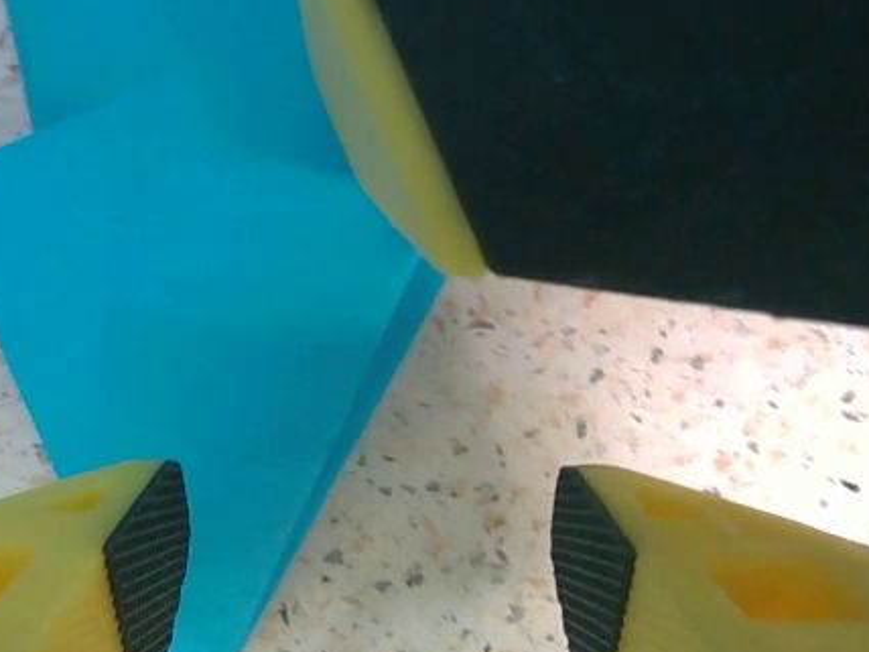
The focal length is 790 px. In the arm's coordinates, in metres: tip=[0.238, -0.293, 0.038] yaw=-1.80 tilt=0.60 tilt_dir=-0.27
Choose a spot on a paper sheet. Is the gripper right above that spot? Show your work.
Paper sheet: pixel (179, 275)
Going straight down, the gripper lands at: (366, 456)
Offset right in the image: about -0.029 m
Offset up in the image: about 0.028 m
Image right, in the arm's axes = (cos(yaw), sin(yaw)) = (cos(-1.80), sin(-1.80)) = (-0.227, -0.974)
Image up, in the arm's axes = (-sin(yaw), cos(yaw)) = (0.974, -0.227)
Move = offset right * image right + offset up * image up = -0.029 * (-0.227, -0.974) + 0.028 * (0.974, -0.227) = (0.034, 0.022) m
New position = tip + move = (0.238, -0.293) + (0.034, 0.022) = (0.272, -0.271) m
Distance to move = sqrt(0.034^2 + 0.022^2) = 0.040 m
Lined up (within 0.02 m)? 0.040 >= 0.02, so no
